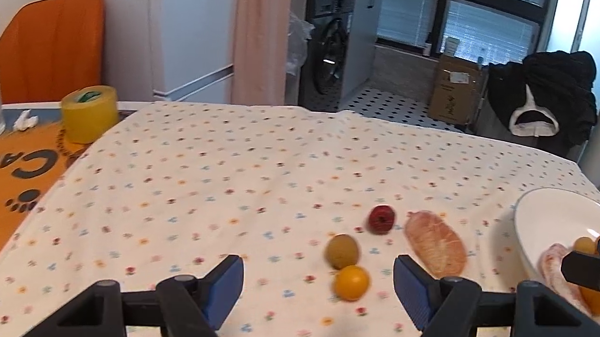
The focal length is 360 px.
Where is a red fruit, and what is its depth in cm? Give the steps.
Location: (380, 219)
Edge pixels: (376, 233), (386, 205)
Size in the image = √((386 − 376)² + (233 − 205)²) = 30 px
Real size ≈ 2.5 cm
Depth = focal length × real size ÷ size in the image = 360 × 2.5 ÷ 30 = 30.0 cm
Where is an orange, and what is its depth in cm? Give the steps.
Location: (351, 284)
Edge pixels: (338, 296), (364, 269)
Size in the image = √((364 − 338)² + (296 − 269)²) = 37 px
Real size ≈ 2.6 cm
Depth = focal length × real size ÷ size in the image = 360 × 2.6 ÷ 37 = 25.3 cm
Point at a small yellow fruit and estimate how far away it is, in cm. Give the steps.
Location: (341, 254)
Edge pixels: (325, 256), (358, 245)
Size in the image = √((358 − 325)² + (256 − 245)²) = 35 px
Real size ≈ 2.6 cm
Depth = focal length × real size ÷ size in the image = 360 × 2.6 ÷ 35 = 26.7 cm
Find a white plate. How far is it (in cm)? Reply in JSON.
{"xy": [548, 215], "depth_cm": 31.8}
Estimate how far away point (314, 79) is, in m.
1.764
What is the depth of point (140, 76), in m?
0.864
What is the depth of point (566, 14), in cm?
165.0
